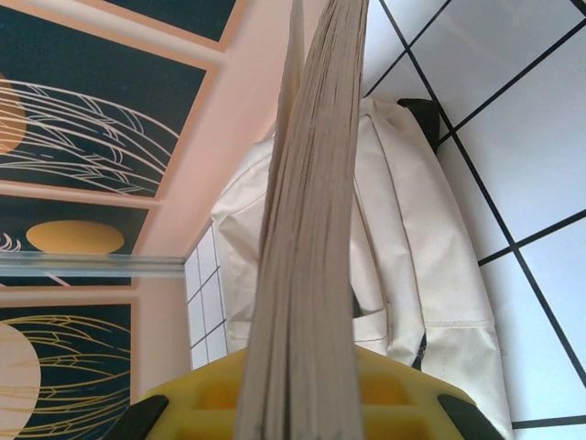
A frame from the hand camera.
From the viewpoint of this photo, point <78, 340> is 76 cm away.
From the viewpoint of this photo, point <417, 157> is 26 cm away.
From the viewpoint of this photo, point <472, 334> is 24 cm away.
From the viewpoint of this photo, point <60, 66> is 42 cm away.
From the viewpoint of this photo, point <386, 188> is 27 cm away.
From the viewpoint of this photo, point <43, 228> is 70 cm away.
